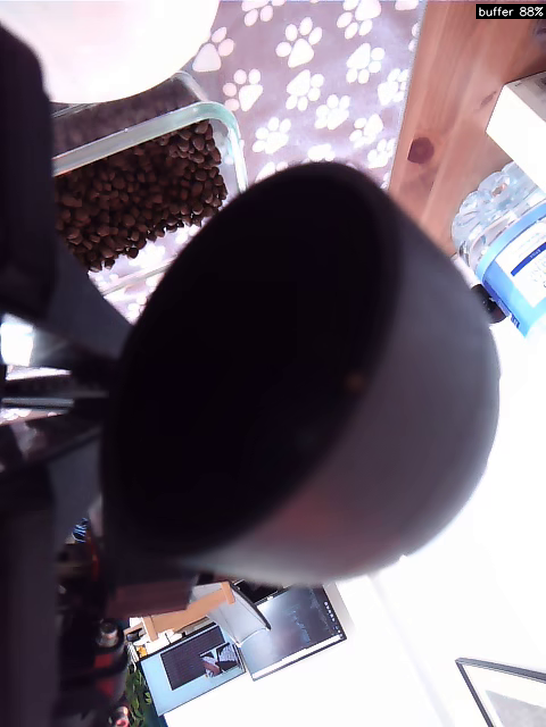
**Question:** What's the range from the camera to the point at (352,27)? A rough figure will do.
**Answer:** 0.37 m

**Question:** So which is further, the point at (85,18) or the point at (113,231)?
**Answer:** the point at (113,231)

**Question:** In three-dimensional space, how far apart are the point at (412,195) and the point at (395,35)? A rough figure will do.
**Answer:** 0.20 m

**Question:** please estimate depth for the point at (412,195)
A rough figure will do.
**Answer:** 0.57 m

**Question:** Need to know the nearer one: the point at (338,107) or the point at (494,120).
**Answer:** the point at (338,107)

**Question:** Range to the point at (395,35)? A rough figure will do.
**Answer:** 0.39 m

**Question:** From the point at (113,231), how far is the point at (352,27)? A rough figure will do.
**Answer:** 0.22 m

